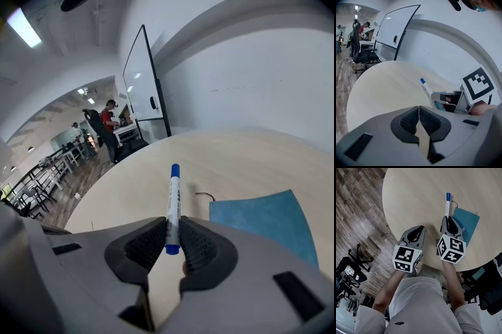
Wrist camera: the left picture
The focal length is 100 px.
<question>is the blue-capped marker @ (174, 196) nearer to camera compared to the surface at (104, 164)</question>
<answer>Yes.</answer>
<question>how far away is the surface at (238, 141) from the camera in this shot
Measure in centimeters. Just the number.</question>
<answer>33.8</answer>
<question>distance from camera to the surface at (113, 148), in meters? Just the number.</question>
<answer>1.237</answer>
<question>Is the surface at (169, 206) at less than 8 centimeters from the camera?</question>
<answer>No.</answer>
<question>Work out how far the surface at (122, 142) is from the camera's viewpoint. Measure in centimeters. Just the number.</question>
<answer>114.4</answer>
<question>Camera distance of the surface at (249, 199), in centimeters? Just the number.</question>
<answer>12.9</answer>
